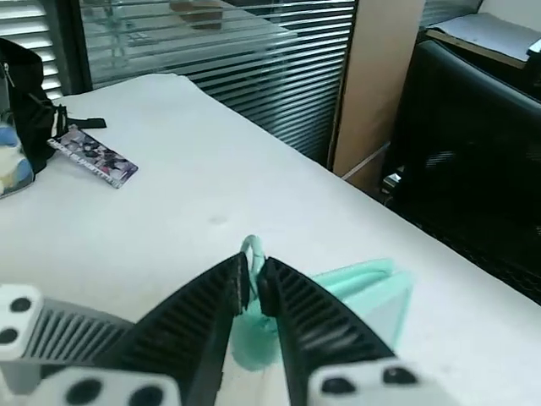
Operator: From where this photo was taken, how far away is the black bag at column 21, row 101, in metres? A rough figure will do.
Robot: I'd estimate 0.45 m.
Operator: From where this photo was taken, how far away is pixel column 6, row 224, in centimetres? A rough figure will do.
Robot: Estimated at 43 cm.
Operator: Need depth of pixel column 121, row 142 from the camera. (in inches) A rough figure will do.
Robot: The camera is 23 in from pixel column 121, row 142.
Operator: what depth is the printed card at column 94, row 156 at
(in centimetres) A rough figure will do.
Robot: The printed card at column 94, row 156 sits about 52 cm away.
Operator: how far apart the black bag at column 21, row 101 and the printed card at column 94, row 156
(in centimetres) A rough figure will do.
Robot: The distance is about 10 cm.
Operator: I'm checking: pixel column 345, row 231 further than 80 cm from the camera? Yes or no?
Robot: no
